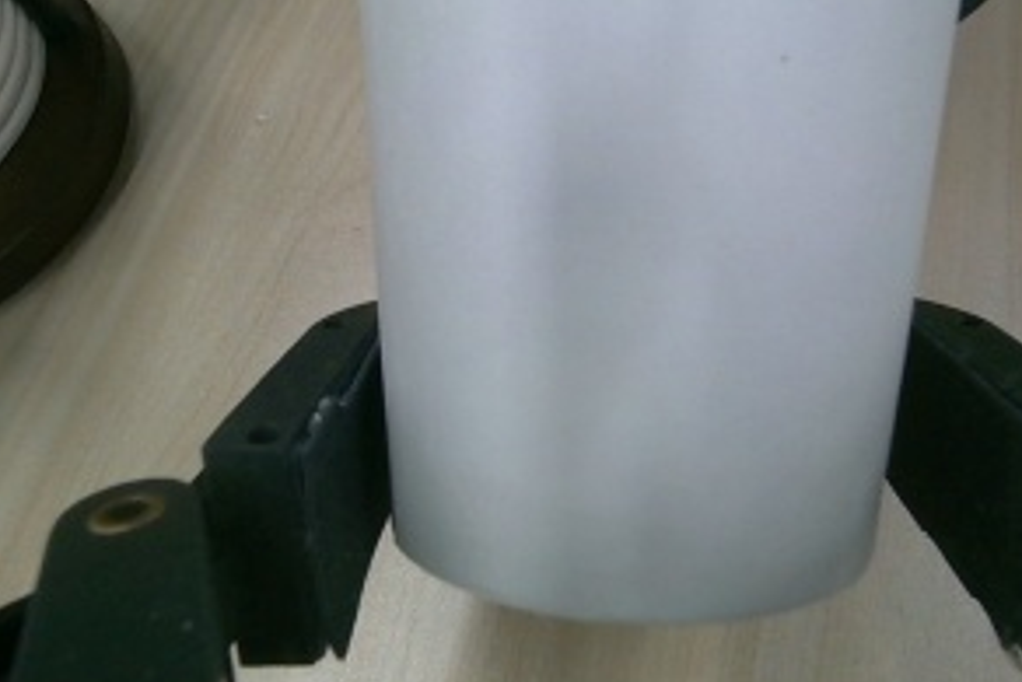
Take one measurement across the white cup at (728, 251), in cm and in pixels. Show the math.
Physical size ≈ 4.7 cm
Opposite edges: (379, 251), (918, 251)
Size in pixels = 918 - 379 = 539 px
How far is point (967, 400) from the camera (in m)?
0.07
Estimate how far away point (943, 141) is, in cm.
17.7
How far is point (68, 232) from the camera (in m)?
0.16
